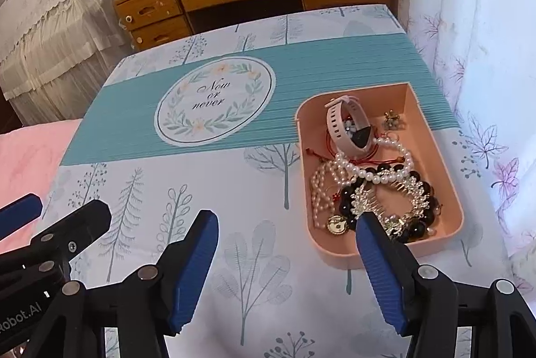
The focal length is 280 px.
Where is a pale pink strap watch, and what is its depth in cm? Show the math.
Pixel: (336, 127)
Edge pixels: (335, 98), (362, 157)
Size in the image = √((362 - 335)² + (157 - 98)²) = 65 px
True size ≈ 6.4 cm
Depth = focal length × true size / size in the image = 280 × 6.4 / 65 = 27.6 cm
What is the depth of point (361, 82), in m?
0.376
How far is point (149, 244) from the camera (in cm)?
28.0
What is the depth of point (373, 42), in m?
0.435
